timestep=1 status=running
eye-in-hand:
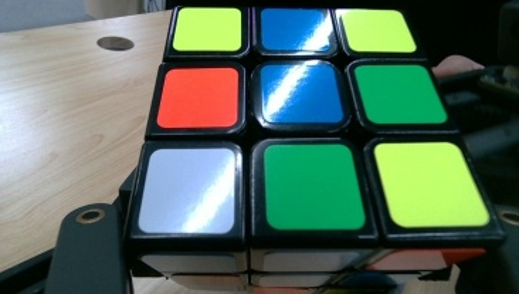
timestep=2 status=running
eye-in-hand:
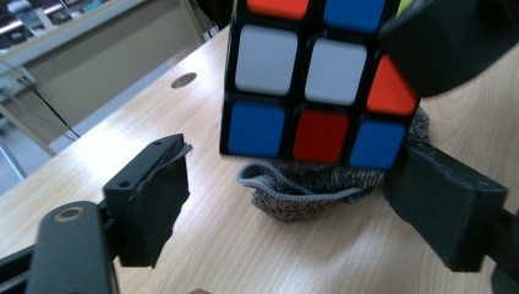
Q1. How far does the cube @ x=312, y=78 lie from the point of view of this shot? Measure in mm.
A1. 89

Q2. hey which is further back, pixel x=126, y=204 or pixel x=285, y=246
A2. pixel x=285, y=246

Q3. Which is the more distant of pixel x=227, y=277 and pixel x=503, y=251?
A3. pixel x=227, y=277

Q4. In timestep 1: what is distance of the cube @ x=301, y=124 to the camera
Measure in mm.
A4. 72

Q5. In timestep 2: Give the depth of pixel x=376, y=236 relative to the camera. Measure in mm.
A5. 165

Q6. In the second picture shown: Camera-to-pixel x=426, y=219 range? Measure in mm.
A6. 79

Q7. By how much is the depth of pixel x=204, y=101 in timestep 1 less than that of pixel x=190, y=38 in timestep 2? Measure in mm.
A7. 1706

